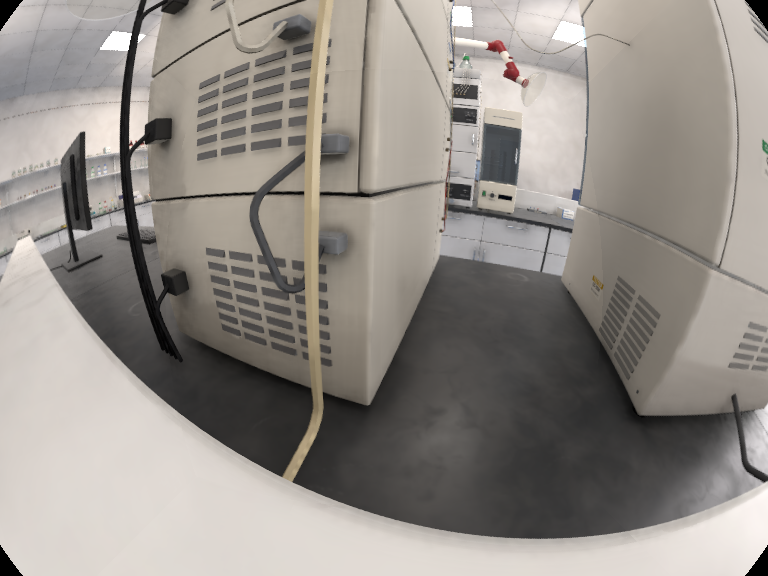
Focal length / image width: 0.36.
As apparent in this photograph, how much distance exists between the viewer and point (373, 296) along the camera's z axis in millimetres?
203

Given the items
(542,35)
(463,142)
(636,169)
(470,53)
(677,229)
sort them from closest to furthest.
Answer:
(677,229) < (636,169) < (463,142) < (542,35) < (470,53)

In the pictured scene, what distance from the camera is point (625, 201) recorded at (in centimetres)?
29.7

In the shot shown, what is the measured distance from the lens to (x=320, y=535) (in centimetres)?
3.2

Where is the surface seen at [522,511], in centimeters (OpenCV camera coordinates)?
(11.0, 17.8, 15.2)

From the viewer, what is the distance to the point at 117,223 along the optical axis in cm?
271.2

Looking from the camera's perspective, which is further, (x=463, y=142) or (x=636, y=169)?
(x=463, y=142)

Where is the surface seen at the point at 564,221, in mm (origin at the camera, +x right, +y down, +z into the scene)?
(1386, -511, 1788)

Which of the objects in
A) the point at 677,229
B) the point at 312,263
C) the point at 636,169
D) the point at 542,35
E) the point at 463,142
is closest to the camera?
the point at 312,263

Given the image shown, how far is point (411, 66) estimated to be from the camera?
19.2cm

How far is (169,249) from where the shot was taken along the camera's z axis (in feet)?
0.86

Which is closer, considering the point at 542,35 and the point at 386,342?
the point at 386,342

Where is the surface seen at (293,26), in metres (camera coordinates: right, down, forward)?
(-0.060, -0.174, 0.120)

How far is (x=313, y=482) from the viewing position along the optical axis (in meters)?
0.18

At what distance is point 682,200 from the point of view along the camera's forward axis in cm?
16.6

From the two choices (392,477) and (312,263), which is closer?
(312,263)

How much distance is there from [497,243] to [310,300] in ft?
5.95

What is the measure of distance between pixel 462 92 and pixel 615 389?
5.939 ft

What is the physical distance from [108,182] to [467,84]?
5.31 metres

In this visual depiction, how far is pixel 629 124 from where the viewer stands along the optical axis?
10.02 inches

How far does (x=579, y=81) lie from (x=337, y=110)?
194.15 inches

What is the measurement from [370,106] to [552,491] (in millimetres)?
325

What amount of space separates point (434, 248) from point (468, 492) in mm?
439
